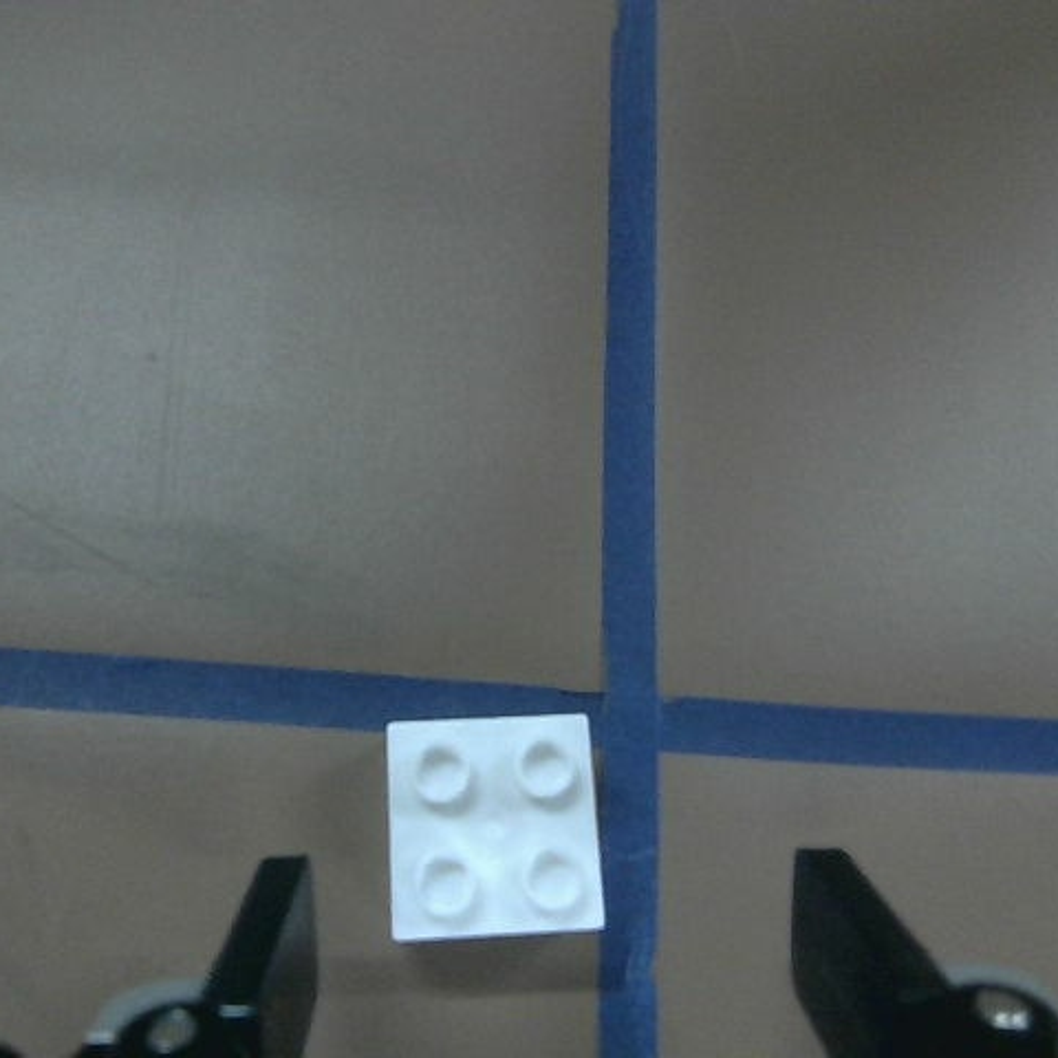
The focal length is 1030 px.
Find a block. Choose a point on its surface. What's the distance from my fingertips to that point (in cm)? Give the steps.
Where the fingertips would meet: pixel (549, 898), depth ≈ 16.0 cm
Block: pixel (492, 799), depth ≈ 15.8 cm
Ahead = object depth − fingertip depth = 15.8 − 16.0 = -0.2 cm
Right of the fingertips ≈ -0.9 cm
Down from the fingertips ≈ -1.6 cm
Distance = √(ahead² + right² + down²) = √((-0.2)² + (-0.9)² + (-1.6)²) = 1.8 cm
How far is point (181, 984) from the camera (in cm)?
16.4
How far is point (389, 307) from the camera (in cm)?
20.3
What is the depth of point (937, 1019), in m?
0.106
